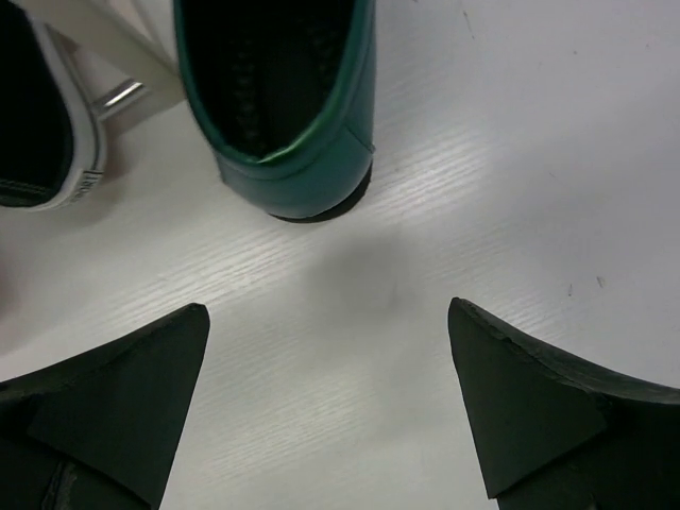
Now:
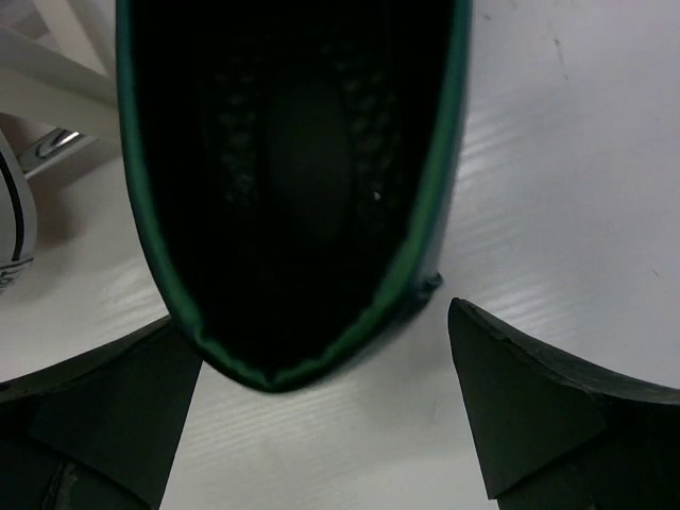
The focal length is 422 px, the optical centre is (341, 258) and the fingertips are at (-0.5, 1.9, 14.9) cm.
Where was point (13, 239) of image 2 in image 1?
[92, 152]
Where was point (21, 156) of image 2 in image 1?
[94, 104]
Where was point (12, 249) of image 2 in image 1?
[92, 160]
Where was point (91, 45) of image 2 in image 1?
[143, 23]
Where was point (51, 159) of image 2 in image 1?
[114, 109]
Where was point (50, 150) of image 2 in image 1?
[114, 100]
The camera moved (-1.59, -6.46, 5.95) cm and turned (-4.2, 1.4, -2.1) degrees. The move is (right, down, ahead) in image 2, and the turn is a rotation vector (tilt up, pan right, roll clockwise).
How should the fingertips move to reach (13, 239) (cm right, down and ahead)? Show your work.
Same point in image 1: (92, 152)
Lens distortion: small
Without the rotation = (92, 152) rotated by (4.2, -1.4, 2.1) degrees = (77, 107)
Shift in y = 107 − 239 = -132 px
Pixels from centre = 107 − 258 = -151 px
Depth = (focal length × move down − pixels from centre × move ahead) / shift = (422 × (-6.46) − (-151) × 5.95) / (-132) = (-2726.12 − (-898.45)) / (-132) = -1827.67 / (-132) = 13.8 cm
Right of the camera ≈ -10.9 cm
Down from the camera ≈ -0.6 cm
From the fingertips = (right, down, depth) − fingertips = (-10.9, -0.6, 13.8) − (-0.5, 1.9, 14.9) = (-10.4, -2.5, -1.1) cm
Would closing now pinch that exact spot? no
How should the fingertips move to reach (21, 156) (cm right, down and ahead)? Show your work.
Same point in image 1: (94, 104)
Lens distortion: small
Without the rotation = (94, 104) rotated by (4.2, -1.4, 2.1) degrees = (79, 56)
Shift in y = 56 − 156 = -100 px
Pixels from centre = 56 − 258 = -202 px
Depth = (focal length × move down − pixels from centre × move ahead) / shift = (422 × (-6.46) − (-202) × 5.95) / (-100) = (-2726.12 − (-1201.9)) / (-100) = -1524.22 / (-100) = 15.2 cm
Right of the camera ≈ -11.7 cm
Down from the camera ≈ -3.7 cm
From the fingertips = (right, down, depth) − fingertips = (-11.7, -3.7, 15.2) − (-0.5, 1.9, 14.9) = (-11.2, -5.6, 0.3) cm
Would closing now pinch that exact spot? no
